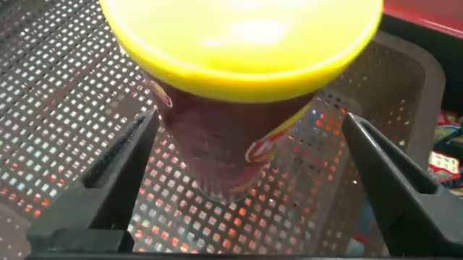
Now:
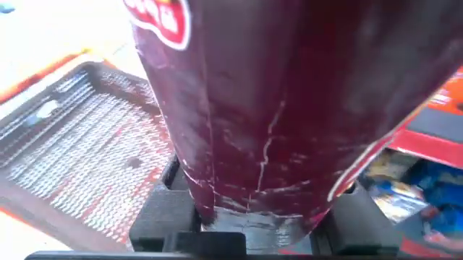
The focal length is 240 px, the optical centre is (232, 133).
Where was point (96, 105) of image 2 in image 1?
out of view
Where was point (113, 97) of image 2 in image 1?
out of view
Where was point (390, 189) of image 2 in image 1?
out of view
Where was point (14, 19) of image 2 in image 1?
out of view
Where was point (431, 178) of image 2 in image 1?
out of view
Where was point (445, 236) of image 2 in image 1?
out of view
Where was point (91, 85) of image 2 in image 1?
out of view
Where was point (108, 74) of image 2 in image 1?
out of view
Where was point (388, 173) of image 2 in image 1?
out of view
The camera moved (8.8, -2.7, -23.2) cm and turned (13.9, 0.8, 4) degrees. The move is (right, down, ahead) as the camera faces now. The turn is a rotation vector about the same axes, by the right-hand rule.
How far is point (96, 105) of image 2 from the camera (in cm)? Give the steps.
Match in image 1: out of view, so can't triangulate
Estimated depth ≈ 55.7 cm
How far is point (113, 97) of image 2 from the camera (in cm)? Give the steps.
Match in image 1: out of view, so can't triangulate
Estimated depth ≈ 56.6 cm
